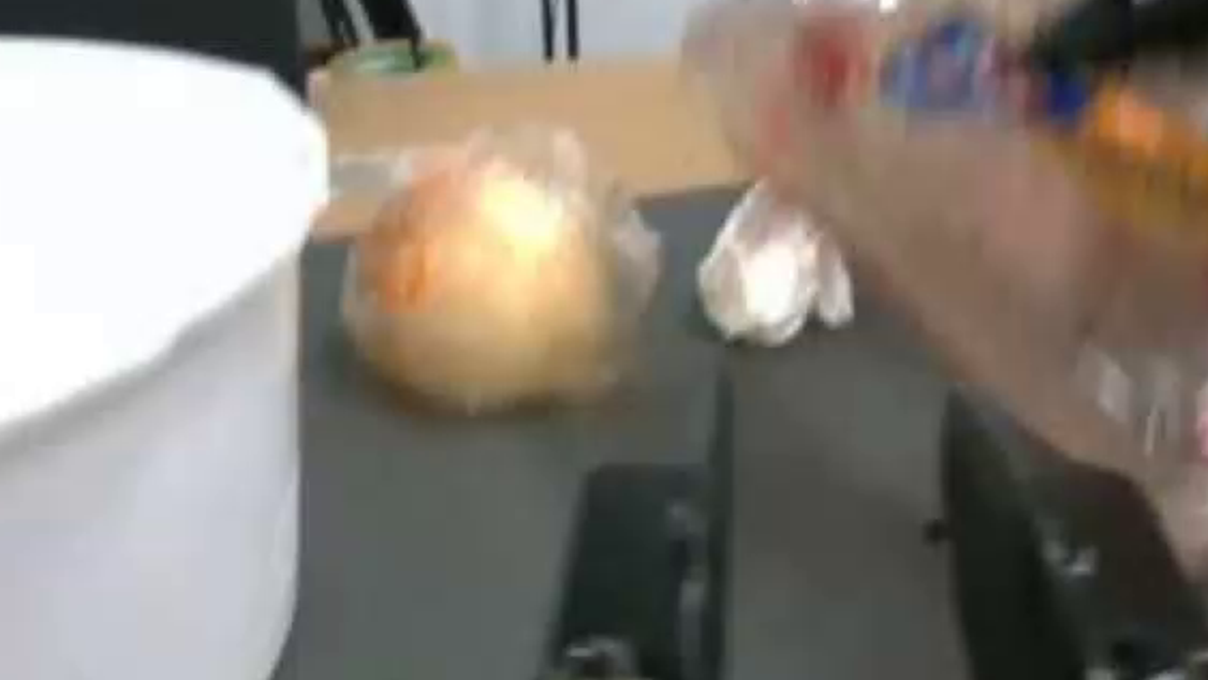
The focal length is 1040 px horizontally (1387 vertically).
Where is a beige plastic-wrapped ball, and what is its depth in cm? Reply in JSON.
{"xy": [494, 292], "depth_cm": 34.5}
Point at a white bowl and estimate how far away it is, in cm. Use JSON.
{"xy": [7, 593], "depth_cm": 17.3}
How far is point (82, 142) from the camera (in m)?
0.303
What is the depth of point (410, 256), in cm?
34.5
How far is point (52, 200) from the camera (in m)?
0.306
